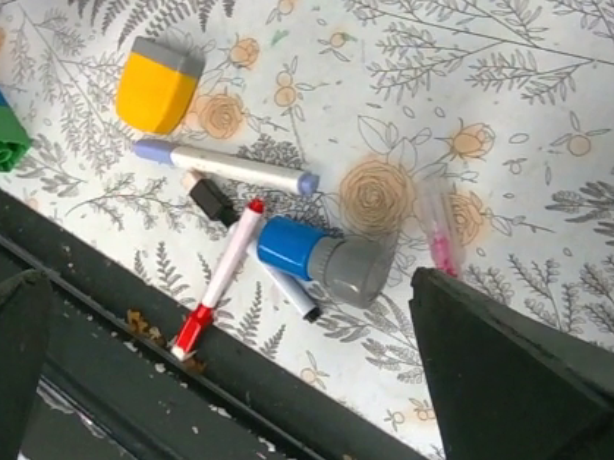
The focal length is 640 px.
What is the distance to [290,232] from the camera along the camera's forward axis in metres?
0.332

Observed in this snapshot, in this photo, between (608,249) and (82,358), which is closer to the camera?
(608,249)

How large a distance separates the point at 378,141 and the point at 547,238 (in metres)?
0.094

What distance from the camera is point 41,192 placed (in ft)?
1.422

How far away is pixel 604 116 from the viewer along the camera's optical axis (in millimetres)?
298

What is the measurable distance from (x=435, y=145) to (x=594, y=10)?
0.091 meters

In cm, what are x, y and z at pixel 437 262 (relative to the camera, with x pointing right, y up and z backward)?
(6.1, -1.6, -31.6)

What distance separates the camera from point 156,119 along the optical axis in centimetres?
37.0

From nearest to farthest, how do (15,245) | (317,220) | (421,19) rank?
1. (421,19)
2. (317,220)
3. (15,245)

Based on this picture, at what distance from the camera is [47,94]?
1.416ft

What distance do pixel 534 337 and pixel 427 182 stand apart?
0.738ft

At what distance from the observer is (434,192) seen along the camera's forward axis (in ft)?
1.047

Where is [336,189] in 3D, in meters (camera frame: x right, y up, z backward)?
(0.014, 0.022, -0.347)

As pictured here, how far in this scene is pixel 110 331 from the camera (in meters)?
0.409

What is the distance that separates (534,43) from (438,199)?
0.085 m

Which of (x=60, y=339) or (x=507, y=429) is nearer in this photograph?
(x=507, y=429)

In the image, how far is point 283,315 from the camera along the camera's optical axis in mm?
360

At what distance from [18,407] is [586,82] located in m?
0.275

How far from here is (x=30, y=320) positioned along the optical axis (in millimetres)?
130

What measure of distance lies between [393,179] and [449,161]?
29 mm

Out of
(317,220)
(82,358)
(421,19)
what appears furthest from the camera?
(82,358)

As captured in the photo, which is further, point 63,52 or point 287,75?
point 63,52

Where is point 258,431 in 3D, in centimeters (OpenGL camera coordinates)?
(-2.9, -11.7, -37.2)
